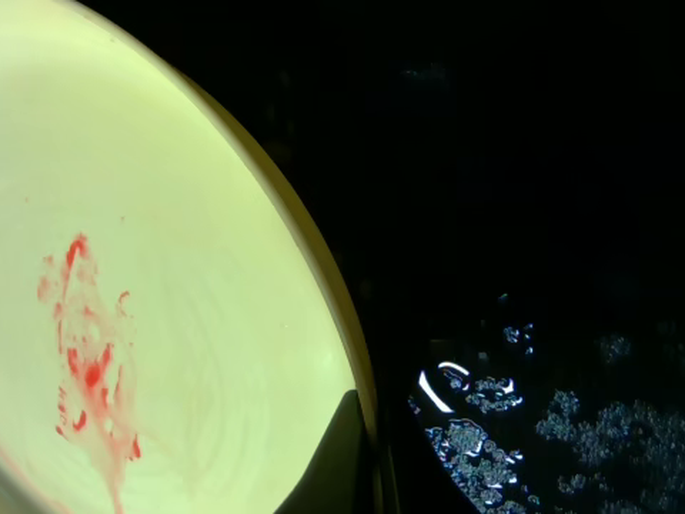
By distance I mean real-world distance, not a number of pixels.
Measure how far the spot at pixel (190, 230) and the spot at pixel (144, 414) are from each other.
It comes to 0.061 m.
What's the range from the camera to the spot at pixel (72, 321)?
0.132 m, roughly.
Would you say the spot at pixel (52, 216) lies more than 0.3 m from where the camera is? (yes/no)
no
